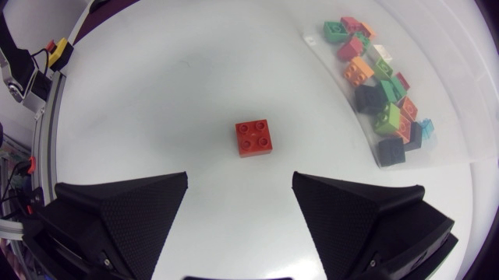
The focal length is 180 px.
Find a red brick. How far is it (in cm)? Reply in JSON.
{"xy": [255, 139], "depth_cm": 16.9}
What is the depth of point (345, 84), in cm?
19.0
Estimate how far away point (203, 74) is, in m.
0.220
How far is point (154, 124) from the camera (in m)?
0.200
